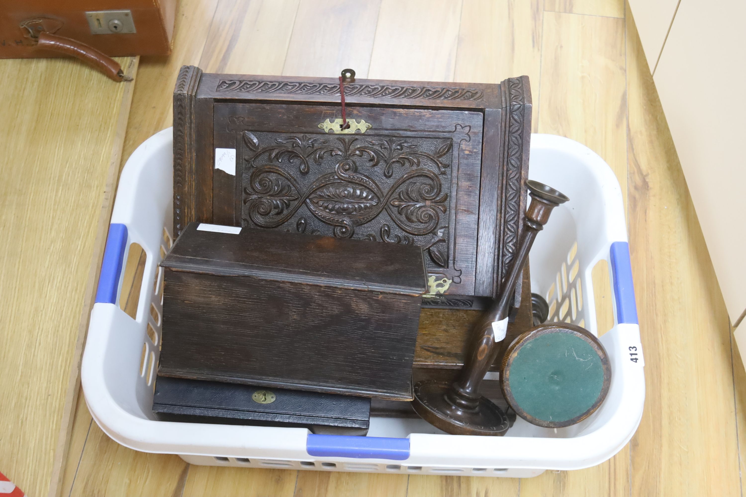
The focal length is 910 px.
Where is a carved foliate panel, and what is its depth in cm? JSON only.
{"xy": [362, 180], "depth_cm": 105.1}
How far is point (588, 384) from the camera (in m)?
0.981
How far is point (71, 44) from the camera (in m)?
1.350
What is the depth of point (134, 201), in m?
1.085
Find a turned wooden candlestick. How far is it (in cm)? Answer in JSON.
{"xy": [486, 343], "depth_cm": 99.8}
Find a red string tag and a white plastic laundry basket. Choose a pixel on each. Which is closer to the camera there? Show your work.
Red string tag: at (343, 112), depth ≈ 104.5 cm
White plastic laundry basket: at (386, 437), depth ≈ 94.5 cm
Compare the depths: 94.5 < 104.5
Answer: white plastic laundry basket
